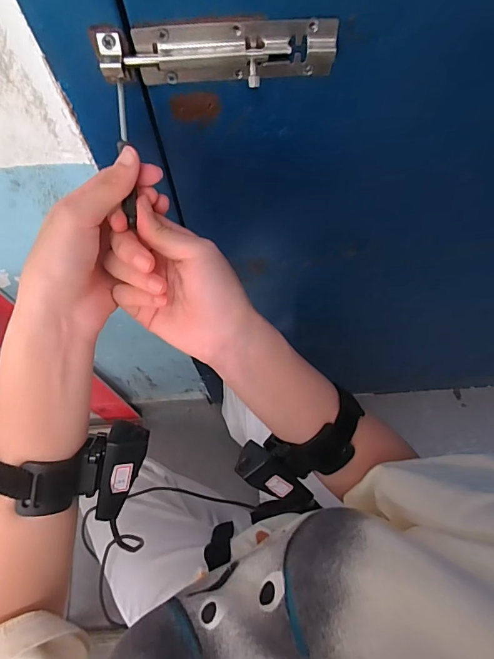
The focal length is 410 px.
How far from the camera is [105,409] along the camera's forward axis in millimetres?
1118

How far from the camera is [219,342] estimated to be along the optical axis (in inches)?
11.17

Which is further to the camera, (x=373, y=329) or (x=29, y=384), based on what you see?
(x=373, y=329)

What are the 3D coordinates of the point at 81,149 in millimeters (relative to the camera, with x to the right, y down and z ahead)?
(-135, -147, 338)

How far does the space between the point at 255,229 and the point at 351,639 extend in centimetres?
70.6

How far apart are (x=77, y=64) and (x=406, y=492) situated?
346 millimetres

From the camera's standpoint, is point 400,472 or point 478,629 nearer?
point 478,629

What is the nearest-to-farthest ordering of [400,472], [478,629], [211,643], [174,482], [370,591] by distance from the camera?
[478,629]
[370,591]
[211,643]
[400,472]
[174,482]

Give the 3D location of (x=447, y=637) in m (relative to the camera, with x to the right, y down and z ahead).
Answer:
(0.087, 0.134, 0.180)

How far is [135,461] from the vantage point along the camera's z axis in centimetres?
30.5

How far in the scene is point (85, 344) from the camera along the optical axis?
27.1cm

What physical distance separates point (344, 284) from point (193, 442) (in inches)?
23.94

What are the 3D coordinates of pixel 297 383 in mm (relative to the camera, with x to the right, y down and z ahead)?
(37, 40, 307)

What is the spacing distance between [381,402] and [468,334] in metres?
0.33

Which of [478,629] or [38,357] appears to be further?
[38,357]

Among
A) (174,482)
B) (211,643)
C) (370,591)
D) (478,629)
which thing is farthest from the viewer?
(174,482)

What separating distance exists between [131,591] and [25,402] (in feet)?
1.61

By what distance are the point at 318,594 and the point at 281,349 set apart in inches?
5.97

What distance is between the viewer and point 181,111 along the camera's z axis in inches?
11.75

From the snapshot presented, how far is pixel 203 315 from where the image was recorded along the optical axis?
0.929 feet

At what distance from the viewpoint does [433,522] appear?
24.7 centimetres

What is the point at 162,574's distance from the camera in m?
0.60

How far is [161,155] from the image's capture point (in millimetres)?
336
